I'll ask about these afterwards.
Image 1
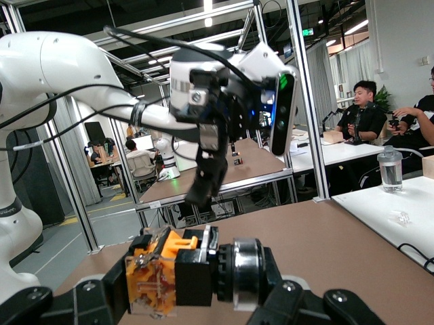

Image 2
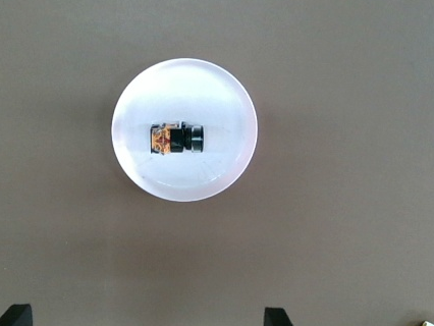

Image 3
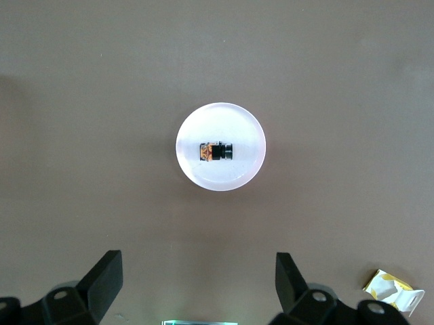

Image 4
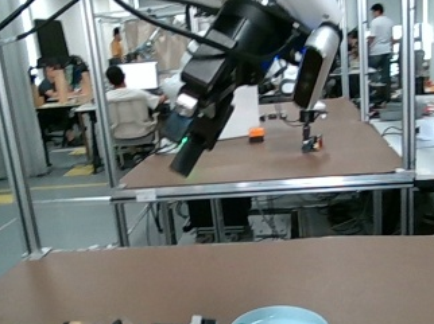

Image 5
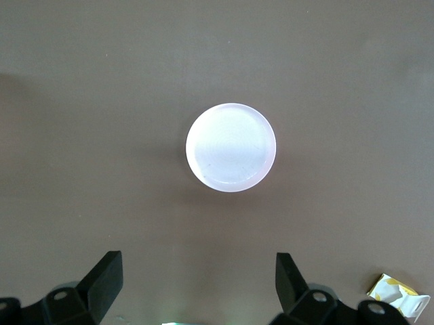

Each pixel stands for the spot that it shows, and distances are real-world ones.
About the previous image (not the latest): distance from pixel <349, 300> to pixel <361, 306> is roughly 3.4 centimeters
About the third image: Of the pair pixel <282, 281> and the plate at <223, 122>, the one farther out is the plate at <223, 122>.
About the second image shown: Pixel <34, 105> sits 48.4 centimeters from the camera.
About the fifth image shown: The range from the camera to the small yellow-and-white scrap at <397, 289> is 62.8 centimeters.
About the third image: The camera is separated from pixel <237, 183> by 56.9 centimeters.
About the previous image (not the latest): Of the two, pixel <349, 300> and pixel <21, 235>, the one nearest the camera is pixel <349, 300>.
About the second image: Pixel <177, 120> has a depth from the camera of 51.1 centimeters.
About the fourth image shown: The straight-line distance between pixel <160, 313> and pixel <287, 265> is 34.3 centimeters.
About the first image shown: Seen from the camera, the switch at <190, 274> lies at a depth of 11.8 centimeters.
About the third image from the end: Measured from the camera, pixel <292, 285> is 11.5 centimeters away.
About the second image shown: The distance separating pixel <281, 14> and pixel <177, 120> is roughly 18.0 centimeters.
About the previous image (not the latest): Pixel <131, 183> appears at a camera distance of 214.4 centimeters.
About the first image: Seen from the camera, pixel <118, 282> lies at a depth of 12.1 centimeters.
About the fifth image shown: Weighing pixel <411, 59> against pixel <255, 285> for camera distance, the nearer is pixel <411, 59>.
